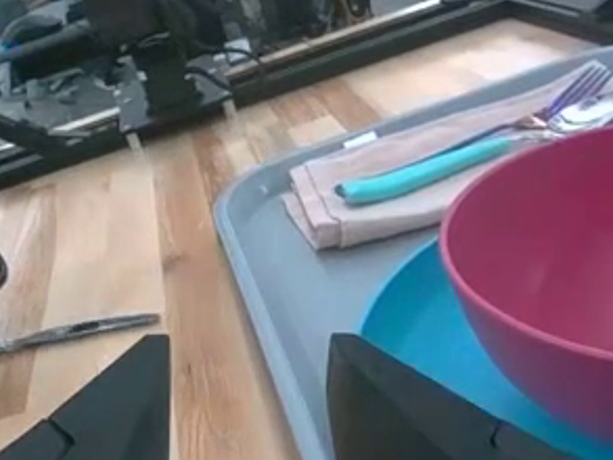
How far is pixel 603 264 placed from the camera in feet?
1.028

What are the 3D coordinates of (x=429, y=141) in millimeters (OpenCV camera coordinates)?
(83, -62, 497)

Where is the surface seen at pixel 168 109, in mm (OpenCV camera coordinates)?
(-149, -129, 712)

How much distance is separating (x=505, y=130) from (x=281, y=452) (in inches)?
11.20

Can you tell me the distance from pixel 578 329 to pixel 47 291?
1.156 ft

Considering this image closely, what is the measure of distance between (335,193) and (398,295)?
154mm

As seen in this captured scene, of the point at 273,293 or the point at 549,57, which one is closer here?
the point at 273,293

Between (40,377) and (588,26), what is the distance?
1.827ft

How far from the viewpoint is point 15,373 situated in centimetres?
39.7

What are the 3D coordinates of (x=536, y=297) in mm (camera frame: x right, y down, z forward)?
(92, 28, 298)

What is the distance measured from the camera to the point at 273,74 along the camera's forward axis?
2.510ft

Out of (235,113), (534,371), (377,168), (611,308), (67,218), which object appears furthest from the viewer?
(235,113)

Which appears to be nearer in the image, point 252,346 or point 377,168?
point 252,346

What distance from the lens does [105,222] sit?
1.841 ft

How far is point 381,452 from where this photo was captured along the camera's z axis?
0.086 m

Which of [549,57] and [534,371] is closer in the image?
[534,371]

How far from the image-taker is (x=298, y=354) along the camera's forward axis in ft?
1.158

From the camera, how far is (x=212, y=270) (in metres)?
0.451

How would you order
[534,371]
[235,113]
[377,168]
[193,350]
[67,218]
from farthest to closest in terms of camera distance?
[235,113]
[67,218]
[377,168]
[193,350]
[534,371]

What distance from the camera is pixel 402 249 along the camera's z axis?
1.367 ft

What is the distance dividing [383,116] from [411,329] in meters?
0.339

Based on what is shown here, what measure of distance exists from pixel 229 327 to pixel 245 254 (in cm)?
7.1

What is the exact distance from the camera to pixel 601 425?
0.702 feet
